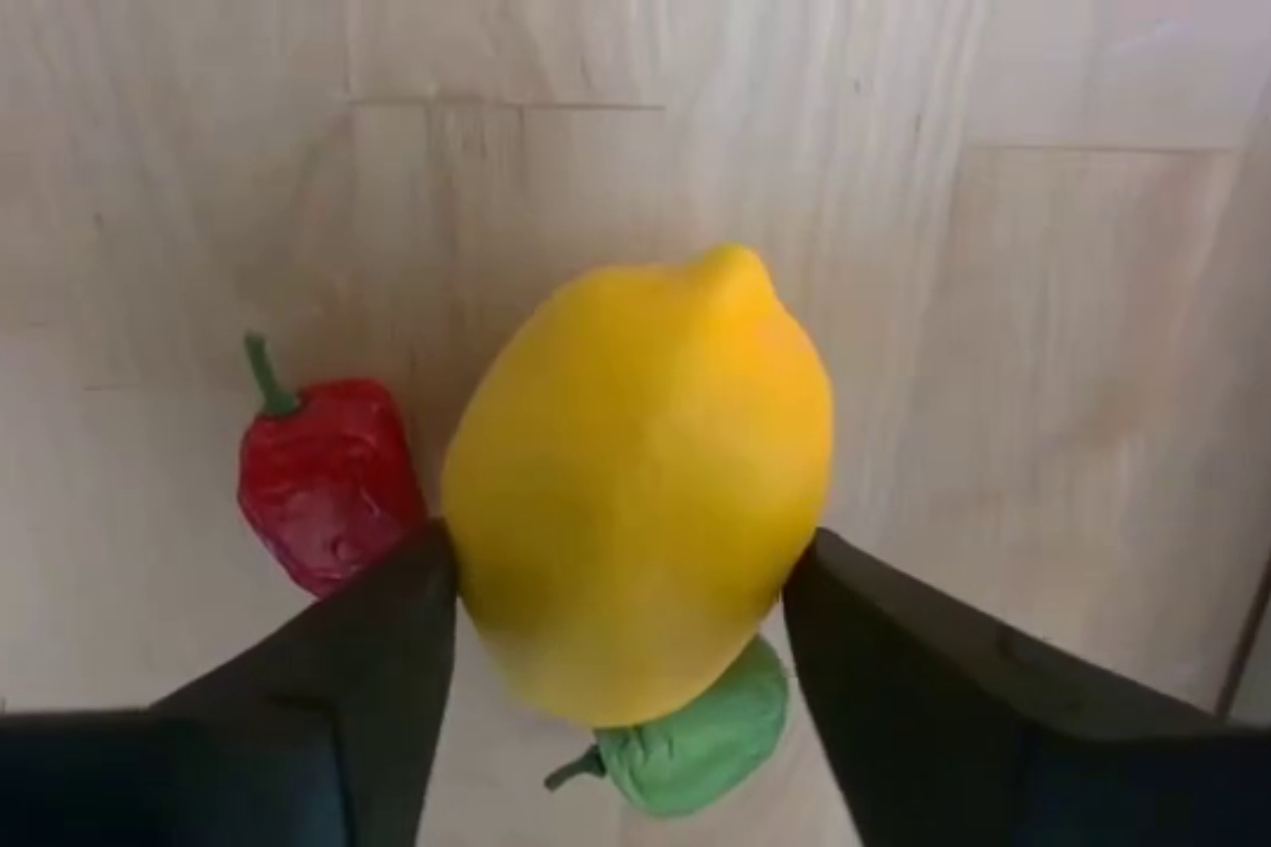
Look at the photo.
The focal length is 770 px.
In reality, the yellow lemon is 5 cm wide.
